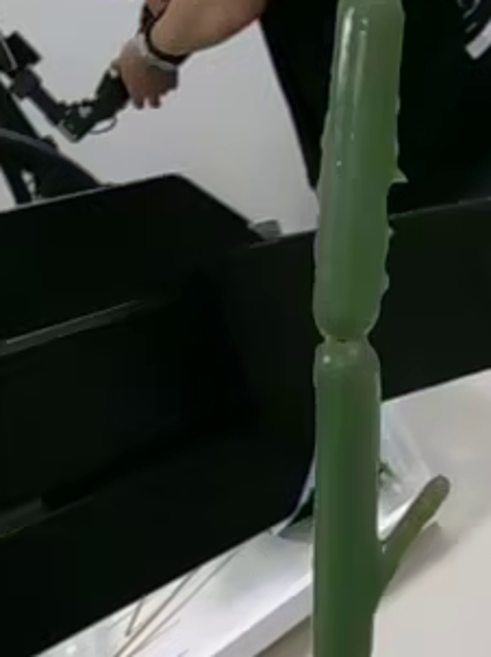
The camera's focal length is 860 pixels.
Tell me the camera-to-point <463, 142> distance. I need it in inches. 43.6 inches
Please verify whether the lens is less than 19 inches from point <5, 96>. No
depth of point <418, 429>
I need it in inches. 29.8 inches
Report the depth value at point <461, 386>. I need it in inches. 30.7 inches
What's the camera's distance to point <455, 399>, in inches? 30.1 inches
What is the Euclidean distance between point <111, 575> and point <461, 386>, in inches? 27.0 inches
